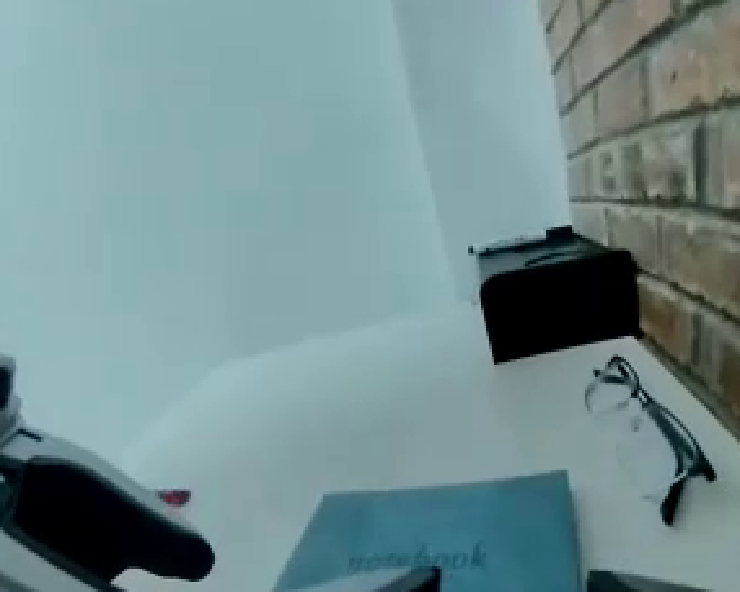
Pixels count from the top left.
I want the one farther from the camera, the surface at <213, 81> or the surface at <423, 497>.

the surface at <213, 81>

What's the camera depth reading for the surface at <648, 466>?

15.2 centimeters

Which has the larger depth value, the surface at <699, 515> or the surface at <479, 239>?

the surface at <479, 239>

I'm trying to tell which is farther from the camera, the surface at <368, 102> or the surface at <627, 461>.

the surface at <368, 102>

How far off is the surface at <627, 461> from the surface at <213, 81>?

76.2 centimeters

